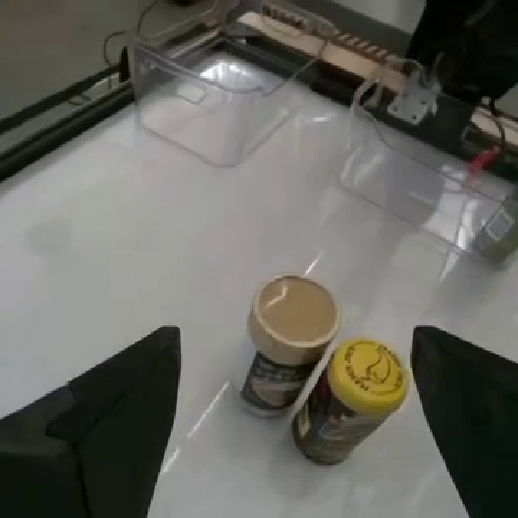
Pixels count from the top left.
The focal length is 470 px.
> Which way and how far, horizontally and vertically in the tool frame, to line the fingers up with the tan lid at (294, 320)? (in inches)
The gripper should go 0.5 in to the right and 3.1 in down.
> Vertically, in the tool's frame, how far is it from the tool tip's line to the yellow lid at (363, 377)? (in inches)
The yellow lid at (363, 377) is 4.1 in down.
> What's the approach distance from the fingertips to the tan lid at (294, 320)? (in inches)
6.7 in.
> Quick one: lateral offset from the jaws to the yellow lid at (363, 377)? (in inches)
About 2.1 in to the right, I think.
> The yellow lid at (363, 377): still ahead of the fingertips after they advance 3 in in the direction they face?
Yes
